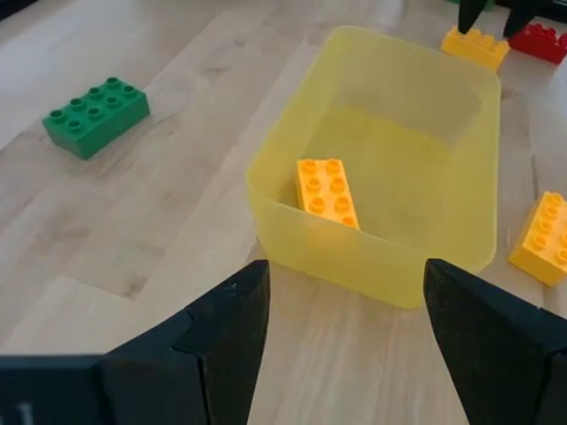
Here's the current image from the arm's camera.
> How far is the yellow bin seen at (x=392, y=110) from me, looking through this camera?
31.4 cm.
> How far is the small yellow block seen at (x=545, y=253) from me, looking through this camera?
23.8 cm.
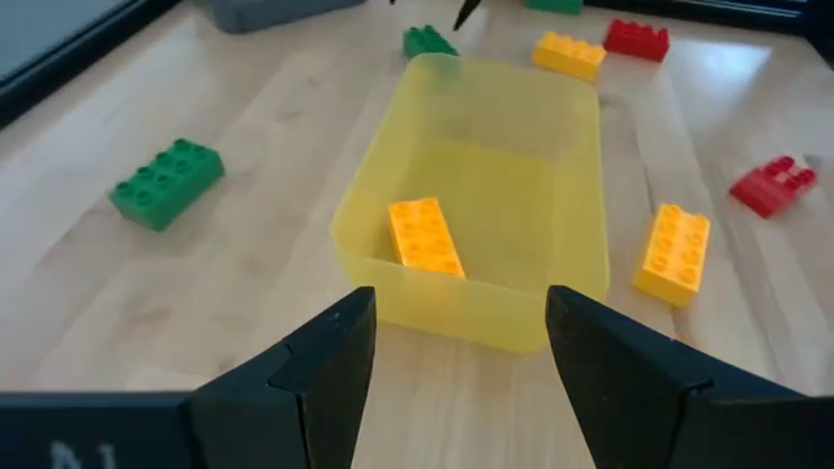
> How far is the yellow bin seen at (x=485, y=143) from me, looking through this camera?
32.4 cm.
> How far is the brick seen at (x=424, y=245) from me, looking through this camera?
24.0 cm.
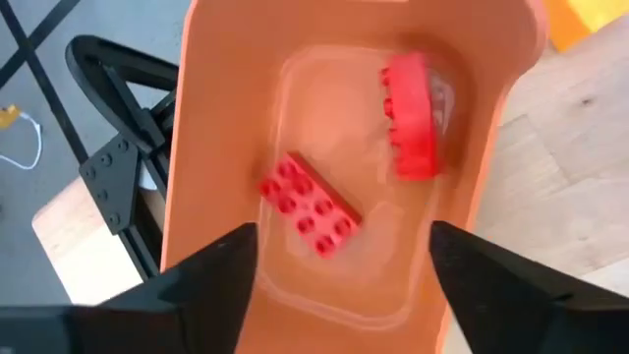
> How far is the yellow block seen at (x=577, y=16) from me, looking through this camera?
15.8 cm.
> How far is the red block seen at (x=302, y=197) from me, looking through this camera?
19.3 cm.
